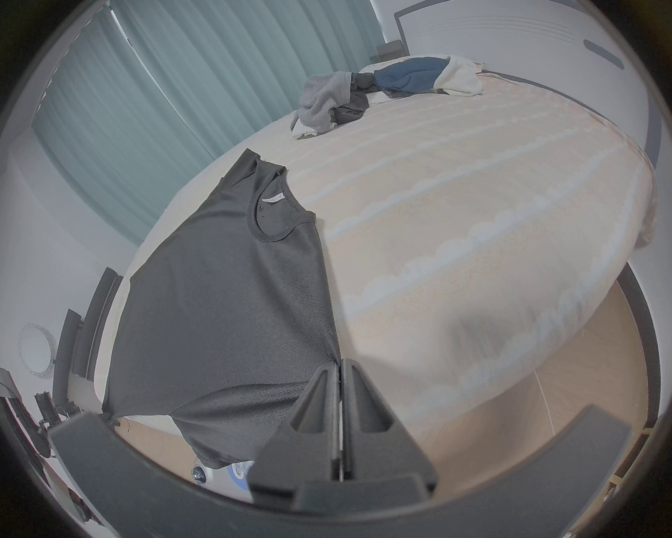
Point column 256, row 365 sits 126 mm from the camera.
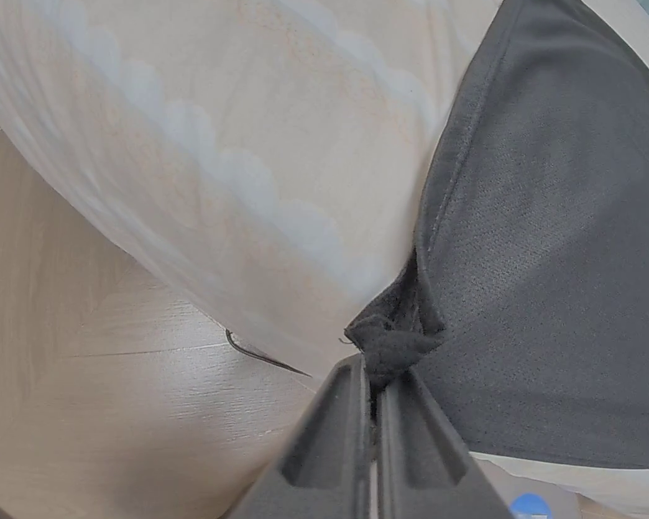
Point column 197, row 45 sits 104 mm from the camera.
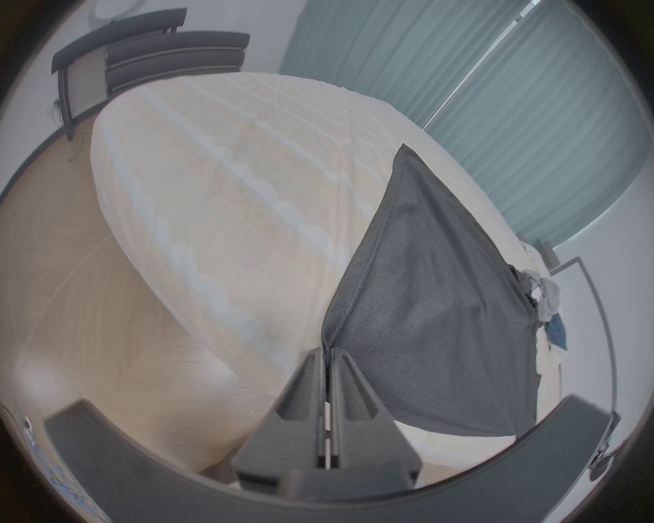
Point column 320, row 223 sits 135 mm from the camera.
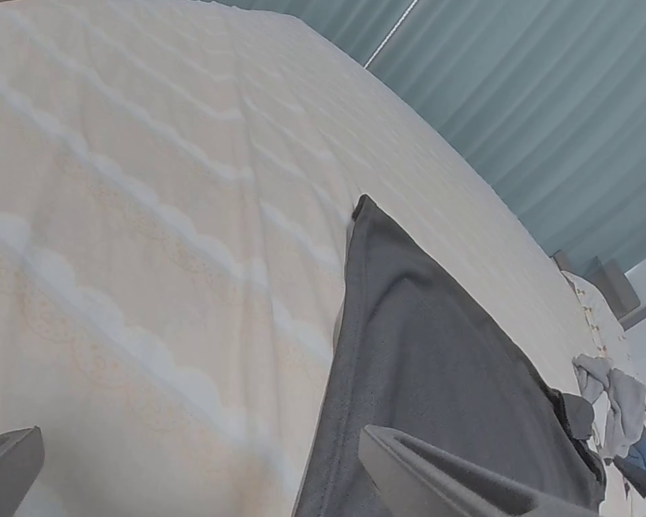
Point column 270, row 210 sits 256 mm from the camera.
